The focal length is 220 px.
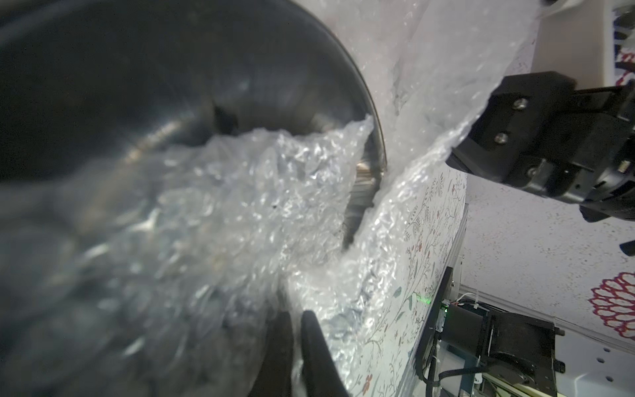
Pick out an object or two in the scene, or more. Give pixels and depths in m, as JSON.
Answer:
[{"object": "black dinner plate", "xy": [154, 78], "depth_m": 0.055}]

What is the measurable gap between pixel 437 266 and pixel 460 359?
17.4 cm

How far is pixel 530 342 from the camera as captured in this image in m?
0.32

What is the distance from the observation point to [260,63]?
7.0 cm

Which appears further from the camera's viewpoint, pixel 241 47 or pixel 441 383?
pixel 441 383

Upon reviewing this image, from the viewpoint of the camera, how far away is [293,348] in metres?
0.08

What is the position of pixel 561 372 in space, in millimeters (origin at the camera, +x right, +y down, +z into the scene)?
(333, 213, 288)

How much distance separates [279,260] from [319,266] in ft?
0.09

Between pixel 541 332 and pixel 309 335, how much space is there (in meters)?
0.45

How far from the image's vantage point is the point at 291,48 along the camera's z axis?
3.01 inches

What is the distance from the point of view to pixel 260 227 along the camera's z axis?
0.08m

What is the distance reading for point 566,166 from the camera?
12.8 cm

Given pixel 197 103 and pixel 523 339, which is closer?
pixel 197 103

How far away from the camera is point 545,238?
492 millimetres

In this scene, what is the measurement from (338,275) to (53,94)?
0.11m

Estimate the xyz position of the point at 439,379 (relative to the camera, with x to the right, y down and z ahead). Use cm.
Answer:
(22.4, 28.4, 36.8)

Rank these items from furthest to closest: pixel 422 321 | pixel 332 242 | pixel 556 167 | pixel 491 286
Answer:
pixel 491 286 > pixel 422 321 > pixel 556 167 > pixel 332 242

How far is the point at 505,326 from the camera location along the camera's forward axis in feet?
1.15
